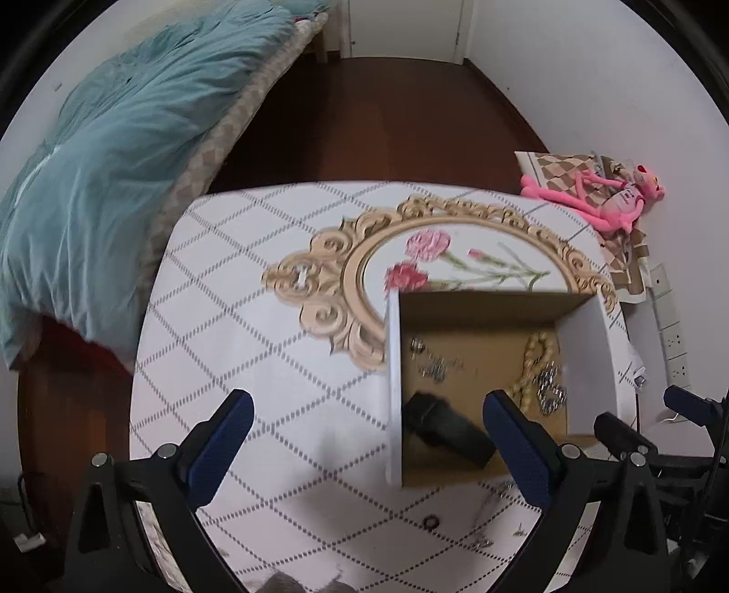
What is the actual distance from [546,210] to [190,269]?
17.19 inches

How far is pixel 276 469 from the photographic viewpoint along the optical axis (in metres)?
0.193

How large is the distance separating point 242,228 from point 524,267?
0.308 metres

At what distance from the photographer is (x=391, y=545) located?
0.168m

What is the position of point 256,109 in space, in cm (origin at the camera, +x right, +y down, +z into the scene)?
(-25.4, -46.3, 48.6)

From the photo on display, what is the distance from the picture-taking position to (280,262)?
0.262 meters

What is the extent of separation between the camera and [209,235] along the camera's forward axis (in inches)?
10.91

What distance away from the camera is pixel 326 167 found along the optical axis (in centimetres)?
92.9

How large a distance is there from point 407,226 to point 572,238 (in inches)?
8.69

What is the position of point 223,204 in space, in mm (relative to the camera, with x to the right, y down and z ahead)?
(-175, -129, 294)

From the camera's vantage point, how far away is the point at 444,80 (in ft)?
4.246

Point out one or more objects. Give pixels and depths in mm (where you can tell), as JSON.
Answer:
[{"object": "small ring", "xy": [431, 521]}, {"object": "open cardboard box", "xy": [392, 388], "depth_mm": 150}, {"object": "bench", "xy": [237, 319], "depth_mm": 240}, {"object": "bed", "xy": [114, 183]}]

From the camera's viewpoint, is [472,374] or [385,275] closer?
[472,374]

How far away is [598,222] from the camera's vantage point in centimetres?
55.1

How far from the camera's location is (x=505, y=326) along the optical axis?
0.755ft

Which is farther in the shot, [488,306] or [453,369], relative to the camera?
[453,369]

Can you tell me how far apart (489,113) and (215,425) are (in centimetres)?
170.1

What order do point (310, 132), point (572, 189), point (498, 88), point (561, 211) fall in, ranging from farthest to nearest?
point (498, 88) → point (310, 132) → point (572, 189) → point (561, 211)
